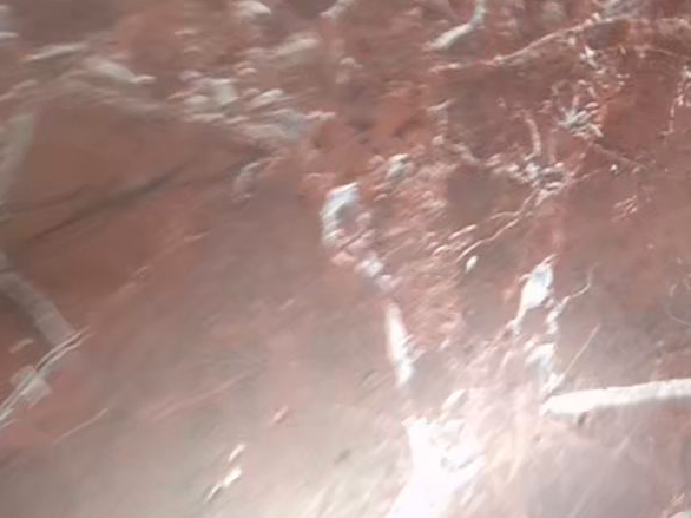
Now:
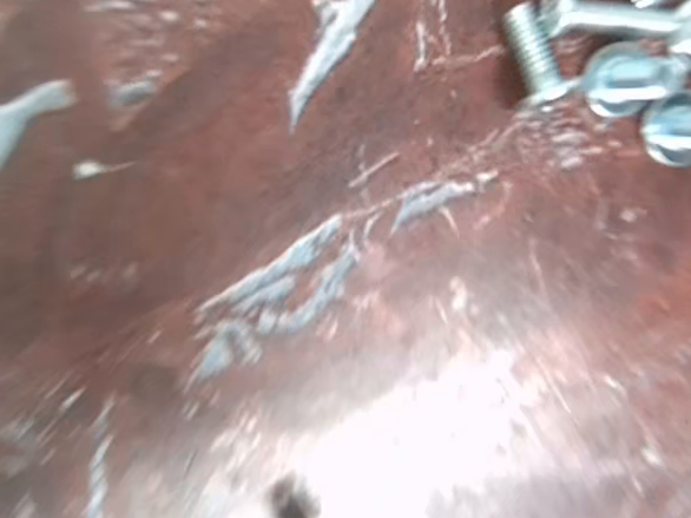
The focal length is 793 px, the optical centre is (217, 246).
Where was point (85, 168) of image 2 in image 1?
out of view
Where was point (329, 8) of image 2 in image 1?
out of view
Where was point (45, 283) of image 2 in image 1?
out of view
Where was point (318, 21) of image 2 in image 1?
out of view
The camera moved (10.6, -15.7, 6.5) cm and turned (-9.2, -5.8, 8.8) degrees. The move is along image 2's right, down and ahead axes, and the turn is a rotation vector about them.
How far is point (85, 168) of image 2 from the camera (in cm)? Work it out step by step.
Same point in image 1: out of view, so can't triangulate
Estimated depth: about 13.1 cm
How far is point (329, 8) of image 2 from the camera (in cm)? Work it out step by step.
Same point in image 1: out of view, so can't triangulate
Estimated depth: about 13.0 cm
